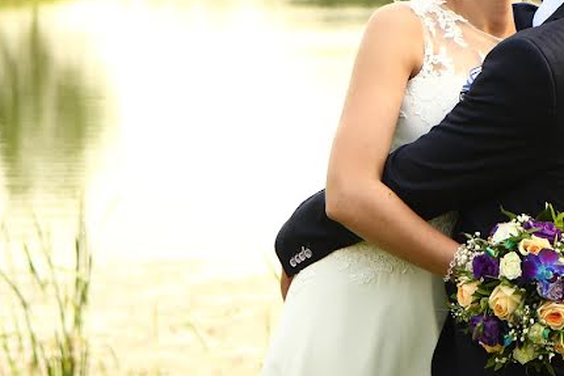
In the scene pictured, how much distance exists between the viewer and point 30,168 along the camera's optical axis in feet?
39.1

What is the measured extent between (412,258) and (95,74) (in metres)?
16.9

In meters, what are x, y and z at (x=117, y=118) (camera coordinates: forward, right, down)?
(15.15, -1.71, -0.72)

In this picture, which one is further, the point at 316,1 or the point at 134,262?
the point at 316,1

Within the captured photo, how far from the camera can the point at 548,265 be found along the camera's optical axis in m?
2.13

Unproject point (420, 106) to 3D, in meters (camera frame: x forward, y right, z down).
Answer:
(2.48, 0.24, -0.14)

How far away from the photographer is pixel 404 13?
8.35 feet

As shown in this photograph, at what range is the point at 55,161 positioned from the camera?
12.3 m

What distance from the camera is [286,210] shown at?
10.3 m

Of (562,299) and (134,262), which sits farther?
(134,262)

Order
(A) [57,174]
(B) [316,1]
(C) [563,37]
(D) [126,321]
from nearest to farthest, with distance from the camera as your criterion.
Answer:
(C) [563,37] < (D) [126,321] < (A) [57,174] < (B) [316,1]

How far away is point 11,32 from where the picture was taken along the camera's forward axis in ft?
82.9

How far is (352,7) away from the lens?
29.1 metres

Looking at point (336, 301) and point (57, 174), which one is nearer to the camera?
point (336, 301)

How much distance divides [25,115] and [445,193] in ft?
43.9

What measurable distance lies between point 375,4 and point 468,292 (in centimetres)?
2740

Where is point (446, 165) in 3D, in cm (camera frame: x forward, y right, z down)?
(222, 25, -3)

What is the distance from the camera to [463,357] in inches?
93.4

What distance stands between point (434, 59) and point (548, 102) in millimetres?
444

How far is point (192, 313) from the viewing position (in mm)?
7275

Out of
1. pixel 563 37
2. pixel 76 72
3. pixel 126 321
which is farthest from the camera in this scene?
pixel 76 72

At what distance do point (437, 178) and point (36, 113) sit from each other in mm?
13542

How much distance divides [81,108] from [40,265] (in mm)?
7948
